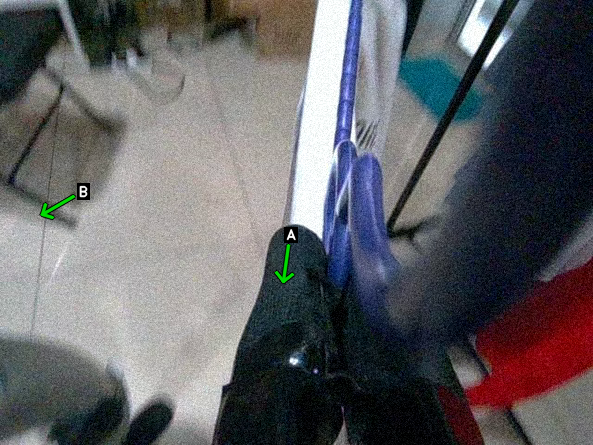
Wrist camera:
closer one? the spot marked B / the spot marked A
spot marked A
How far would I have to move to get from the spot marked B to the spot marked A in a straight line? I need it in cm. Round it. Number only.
119
